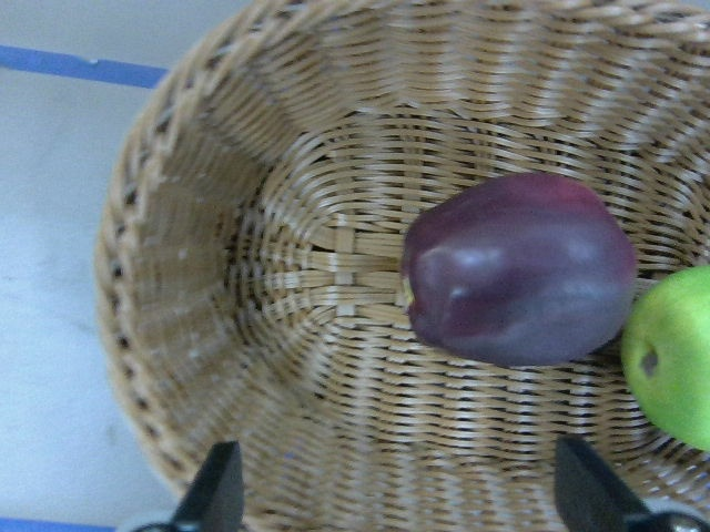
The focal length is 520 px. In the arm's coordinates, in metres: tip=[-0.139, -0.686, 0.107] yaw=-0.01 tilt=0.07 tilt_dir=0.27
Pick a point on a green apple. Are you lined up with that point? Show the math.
Green apple: pixel (667, 331)
Going straight down, the gripper lands at: (367, 363)
Error right in the picture ~ 0.125 m
Error up in the picture ~ 0.022 m
Picture right, in the arm's axes = (cos(yaw), sin(yaw)) = (cos(-0.01), sin(-0.01)) = (1.000, -0.010)
Picture up, in the arm's axes = (-sin(yaw), cos(yaw)) = (0.010, 1.000)
Move = error right * picture right + error up * picture up = 0.125 * (1.000, -0.010) + 0.022 * (0.010, 1.000) = (0.125, 0.021) m
Target = tip + move = (-0.139, -0.686) + (0.125, 0.021) = (-0.014, -0.665) m
Length of the move = sqrt(0.125**2 + 0.021**2) = 0.127 m
Lined up (within 0.02 m)? 0.127 >= 0.02, so no
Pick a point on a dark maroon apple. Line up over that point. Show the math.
Dark maroon apple: pixel (518, 268)
Going straight down, the gripper lands at: (367, 363)
Error right in the picture ~ 0.049 m
Error up in the picture ~ 0.053 m
Picture right, in the arm's axes = (cos(yaw), sin(yaw)) = (cos(-0.01), sin(-0.01)) = (1.000, -0.010)
Picture up, in the arm's axes = (-sin(yaw), cos(yaw)) = (0.010, 1.000)
Move = error right * picture right + error up * picture up = 0.049 * (1.000, -0.010) + 0.053 * (0.010, 1.000) = (0.050, 0.053) m
Target = tip + move = (-0.139, -0.686) + (0.050, 0.053) = (-0.089, -0.633) m
Length of the move = sqrt(0.050**2 + 0.053**2) = 0.073 m
Lined up to begin with (within 0.02 m)? 0.073 >= 0.02, so no
